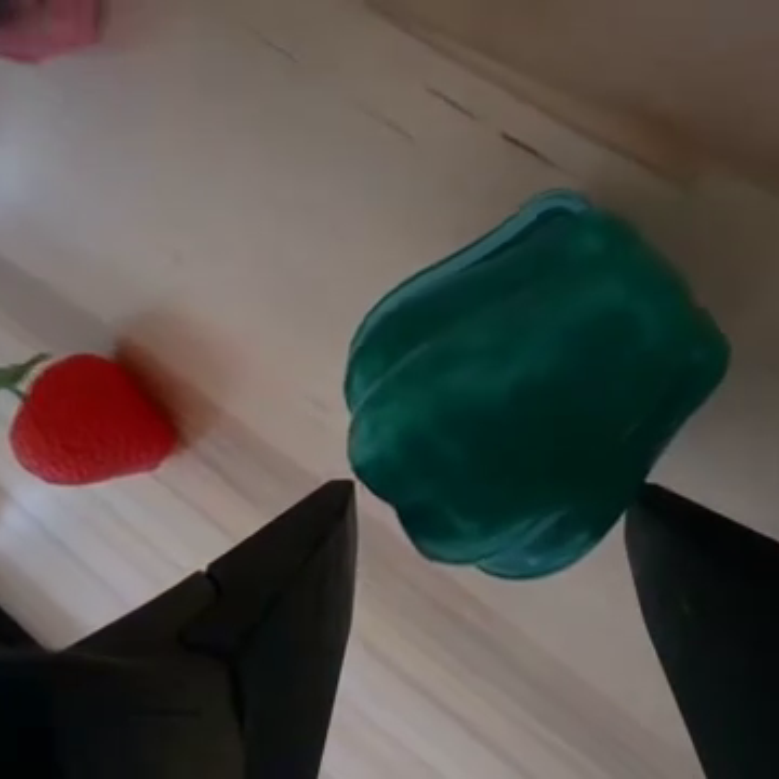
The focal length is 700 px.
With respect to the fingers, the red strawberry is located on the left.
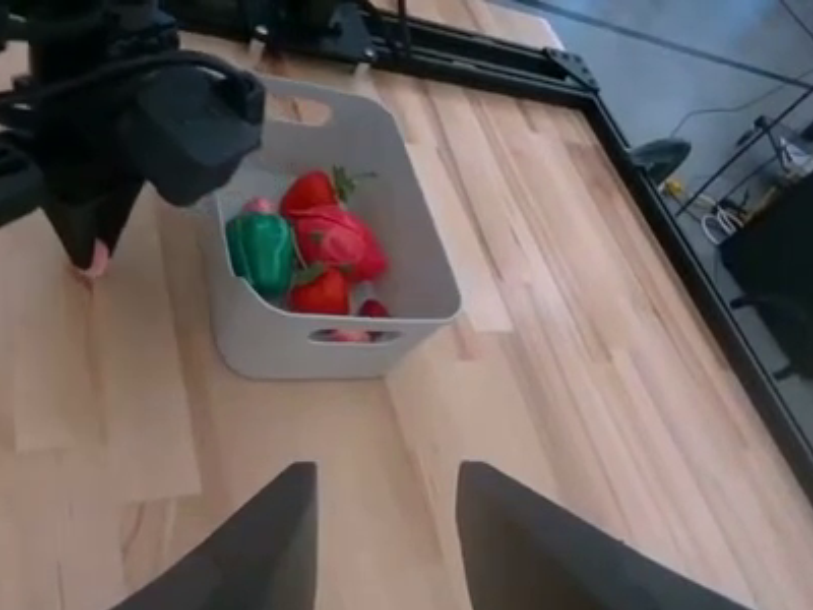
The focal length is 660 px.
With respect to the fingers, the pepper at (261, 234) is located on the left.
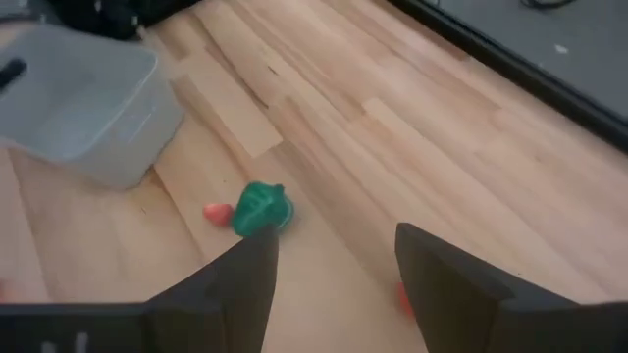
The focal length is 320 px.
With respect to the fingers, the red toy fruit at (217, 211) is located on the left.
